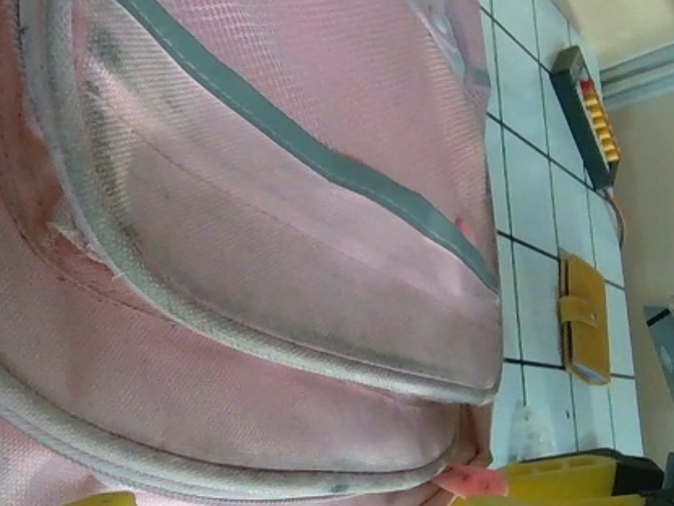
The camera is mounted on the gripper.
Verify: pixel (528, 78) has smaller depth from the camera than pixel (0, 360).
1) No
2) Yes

1) No

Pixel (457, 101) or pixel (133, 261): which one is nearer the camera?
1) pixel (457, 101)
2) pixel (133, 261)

2) pixel (133, 261)

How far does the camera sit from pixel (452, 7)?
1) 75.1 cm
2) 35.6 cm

2) 35.6 cm

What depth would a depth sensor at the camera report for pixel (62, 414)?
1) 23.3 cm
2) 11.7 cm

2) 11.7 cm

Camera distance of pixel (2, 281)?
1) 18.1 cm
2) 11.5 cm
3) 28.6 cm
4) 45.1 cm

2) 11.5 cm

